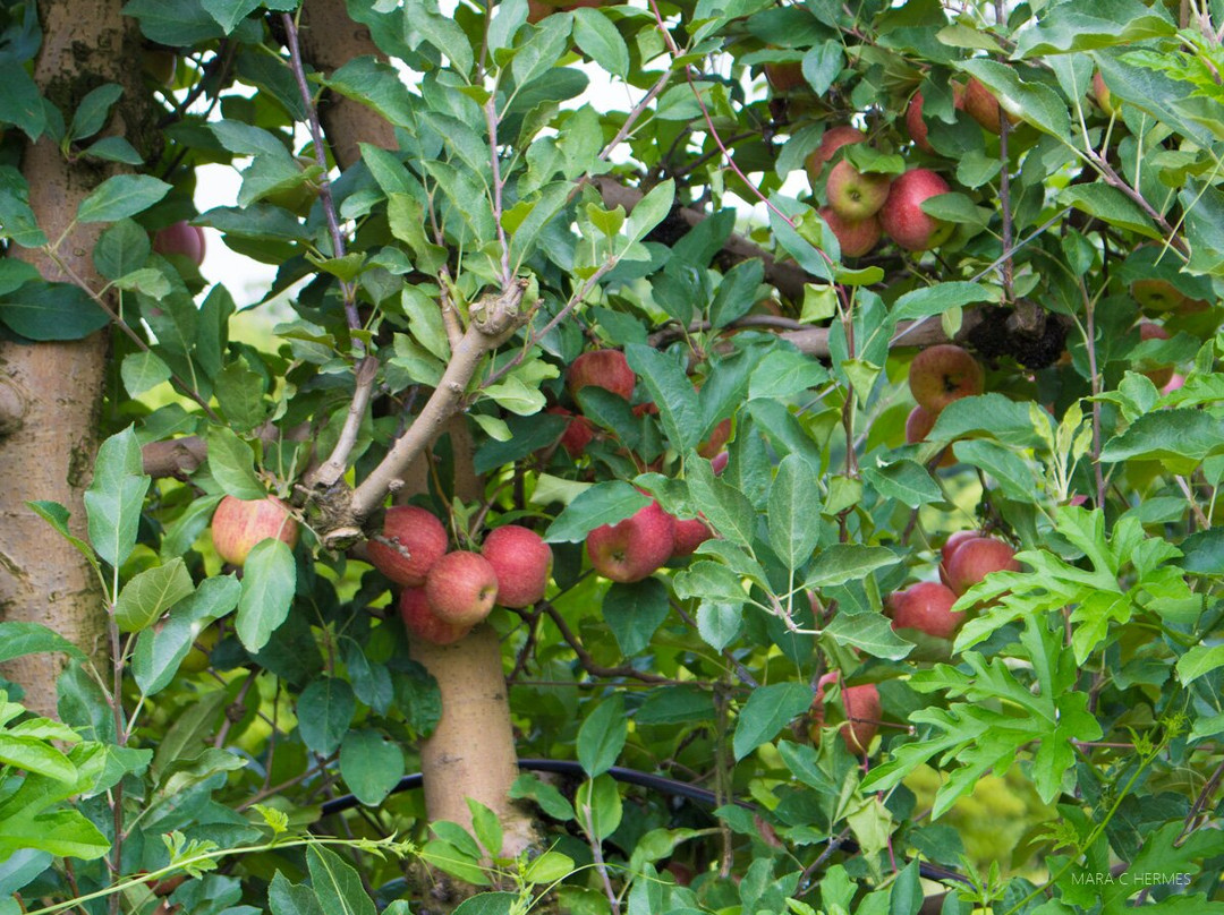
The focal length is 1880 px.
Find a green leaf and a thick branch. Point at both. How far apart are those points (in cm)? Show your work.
Green leaf: at (117, 497), depth ≈ 134.9 cm
Thick branch: at (443, 395), depth ≈ 136.9 cm
Offset in the image plane ≈ 24.4 cm
Depth offset = 136.9 - 134.9 = 2.0 cm
Distance = sqrt(offset in the image plane^2 + depth offset^2) = sqrt(24.4^2 + 2.0^2) = 24.5 cm
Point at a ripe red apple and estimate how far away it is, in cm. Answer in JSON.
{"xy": [632, 545], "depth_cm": 155.1}
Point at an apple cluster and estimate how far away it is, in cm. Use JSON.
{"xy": [456, 572], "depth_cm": 154.7}
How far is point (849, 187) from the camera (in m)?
1.66
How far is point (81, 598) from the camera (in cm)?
158.8
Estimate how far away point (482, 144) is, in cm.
140.8
